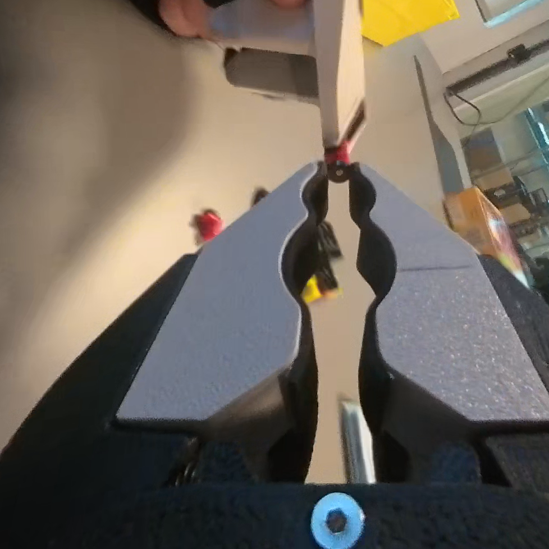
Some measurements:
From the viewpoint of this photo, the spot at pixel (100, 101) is 7.4 inches away.
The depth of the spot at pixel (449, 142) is 28.2 inches.
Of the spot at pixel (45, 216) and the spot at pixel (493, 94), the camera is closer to the spot at pixel (45, 216).
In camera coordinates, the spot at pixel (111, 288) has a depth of 6.8 inches.
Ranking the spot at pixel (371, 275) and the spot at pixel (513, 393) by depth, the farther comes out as the spot at pixel (371, 275).
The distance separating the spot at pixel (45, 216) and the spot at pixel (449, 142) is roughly 27.7 inches.
